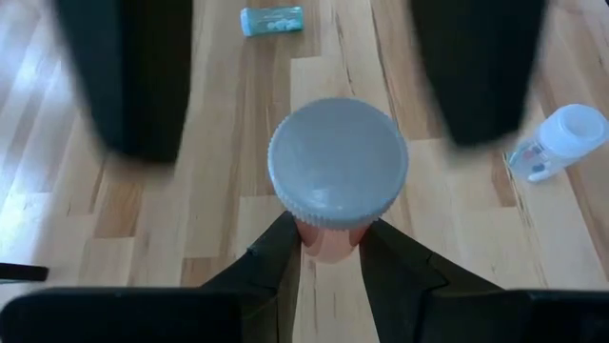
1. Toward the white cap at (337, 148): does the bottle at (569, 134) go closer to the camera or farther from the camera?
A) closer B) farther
A) closer
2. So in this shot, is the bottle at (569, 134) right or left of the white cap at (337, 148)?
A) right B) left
A) right
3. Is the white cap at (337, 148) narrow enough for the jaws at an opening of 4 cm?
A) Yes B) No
A) Yes
